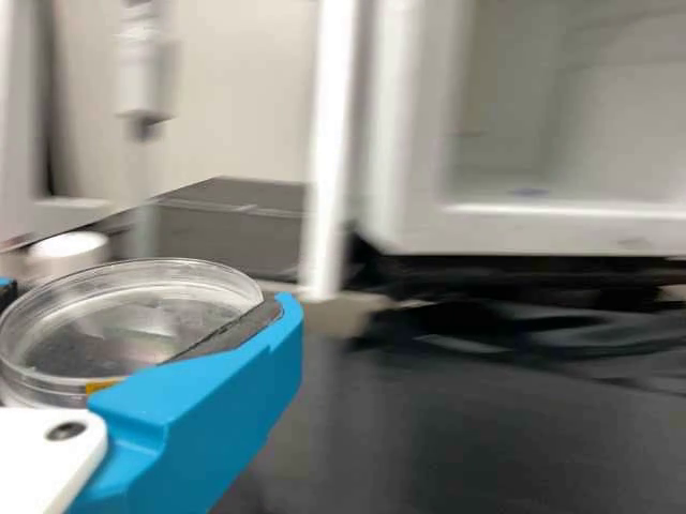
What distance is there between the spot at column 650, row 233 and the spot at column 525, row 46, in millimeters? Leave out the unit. 287
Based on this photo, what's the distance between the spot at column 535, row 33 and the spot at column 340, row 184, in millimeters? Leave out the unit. 390
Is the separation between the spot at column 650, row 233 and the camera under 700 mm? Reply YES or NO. YES
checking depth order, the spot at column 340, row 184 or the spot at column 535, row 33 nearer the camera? spot at column 340, row 184
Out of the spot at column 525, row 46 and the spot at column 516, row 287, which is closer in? spot at column 516, row 287
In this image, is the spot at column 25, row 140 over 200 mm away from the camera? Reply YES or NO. YES
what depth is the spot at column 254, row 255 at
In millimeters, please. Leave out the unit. 483
